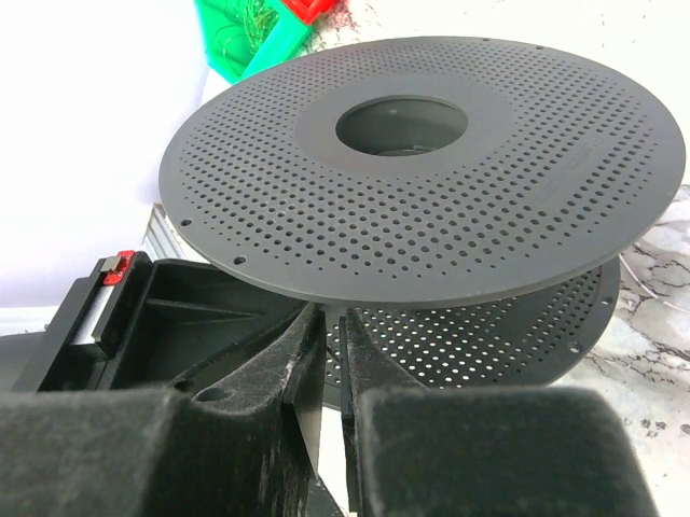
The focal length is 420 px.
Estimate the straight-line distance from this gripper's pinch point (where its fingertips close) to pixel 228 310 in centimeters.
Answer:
5.6

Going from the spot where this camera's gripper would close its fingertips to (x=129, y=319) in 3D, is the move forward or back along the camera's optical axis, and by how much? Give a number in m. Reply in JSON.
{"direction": "forward", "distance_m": 0.018}

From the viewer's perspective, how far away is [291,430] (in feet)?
0.298

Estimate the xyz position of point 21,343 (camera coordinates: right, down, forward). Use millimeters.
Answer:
(-126, 31, 161)

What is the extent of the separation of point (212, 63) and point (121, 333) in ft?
1.470

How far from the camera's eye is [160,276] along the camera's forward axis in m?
0.187

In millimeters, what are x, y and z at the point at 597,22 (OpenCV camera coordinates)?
(163, -156, 272)

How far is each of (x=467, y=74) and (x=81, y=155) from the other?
0.707m

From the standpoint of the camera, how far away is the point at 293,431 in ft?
0.309

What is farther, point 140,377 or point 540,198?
point 140,377

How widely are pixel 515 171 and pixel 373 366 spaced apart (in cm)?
9.1

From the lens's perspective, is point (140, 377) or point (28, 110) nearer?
point (140, 377)

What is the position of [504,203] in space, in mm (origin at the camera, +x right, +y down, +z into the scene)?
(49, -18, 133)

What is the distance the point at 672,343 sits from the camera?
0.771 ft

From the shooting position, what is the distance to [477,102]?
0.591 feet

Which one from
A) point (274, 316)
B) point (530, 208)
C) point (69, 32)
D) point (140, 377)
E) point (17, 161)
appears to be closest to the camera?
point (530, 208)

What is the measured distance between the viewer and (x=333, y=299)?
115 mm

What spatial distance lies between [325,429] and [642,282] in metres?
0.317

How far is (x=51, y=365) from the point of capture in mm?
142

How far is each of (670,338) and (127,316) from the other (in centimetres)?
27.9

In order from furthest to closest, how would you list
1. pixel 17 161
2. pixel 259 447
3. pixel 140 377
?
pixel 17 161, pixel 140 377, pixel 259 447

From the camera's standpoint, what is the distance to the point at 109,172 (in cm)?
73.5

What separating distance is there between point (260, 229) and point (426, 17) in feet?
1.080

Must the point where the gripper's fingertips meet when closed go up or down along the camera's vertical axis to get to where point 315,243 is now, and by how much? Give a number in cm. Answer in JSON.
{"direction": "up", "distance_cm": 2.5}

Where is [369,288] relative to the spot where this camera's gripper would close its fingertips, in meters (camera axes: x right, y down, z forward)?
(0.012, -0.012, -0.034)

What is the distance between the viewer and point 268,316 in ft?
0.603

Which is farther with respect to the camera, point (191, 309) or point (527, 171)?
point (191, 309)
